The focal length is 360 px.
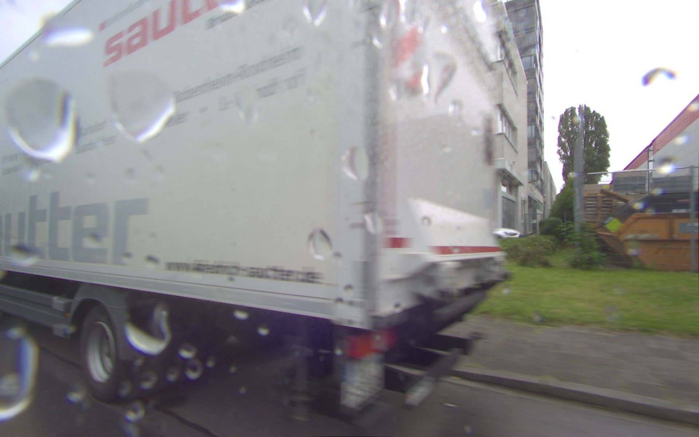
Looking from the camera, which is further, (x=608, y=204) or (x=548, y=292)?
(x=608, y=204)

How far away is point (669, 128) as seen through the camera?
96.6ft

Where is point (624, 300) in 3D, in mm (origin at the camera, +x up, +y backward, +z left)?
(-1193, -5888, -4521)

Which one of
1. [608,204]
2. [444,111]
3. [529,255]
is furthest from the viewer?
[608,204]

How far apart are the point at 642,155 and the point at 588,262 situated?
4137cm

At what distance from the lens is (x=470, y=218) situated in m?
2.80

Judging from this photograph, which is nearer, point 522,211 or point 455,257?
point 455,257

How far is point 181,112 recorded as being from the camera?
2.52 metres

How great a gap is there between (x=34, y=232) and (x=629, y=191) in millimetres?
20650

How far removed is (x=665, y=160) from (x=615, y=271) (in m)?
30.7

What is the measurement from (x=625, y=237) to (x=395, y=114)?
10216 millimetres

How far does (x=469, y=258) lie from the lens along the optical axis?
2.28 m

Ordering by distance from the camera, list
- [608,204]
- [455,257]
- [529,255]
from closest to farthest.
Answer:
[455,257] < [529,255] < [608,204]

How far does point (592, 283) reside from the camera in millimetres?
7483

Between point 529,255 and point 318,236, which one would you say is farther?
point 529,255

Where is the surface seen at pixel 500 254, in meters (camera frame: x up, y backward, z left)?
(-0.24, -3.11, -1.30)

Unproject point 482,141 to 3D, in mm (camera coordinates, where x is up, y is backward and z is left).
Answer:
(725, -3212, -1187)

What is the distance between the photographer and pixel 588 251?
928cm

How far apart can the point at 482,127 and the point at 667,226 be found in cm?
910

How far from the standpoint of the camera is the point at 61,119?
3692 mm

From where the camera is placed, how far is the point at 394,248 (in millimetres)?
1710

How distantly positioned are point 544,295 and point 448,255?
5.44m

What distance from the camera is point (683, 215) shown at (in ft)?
28.9
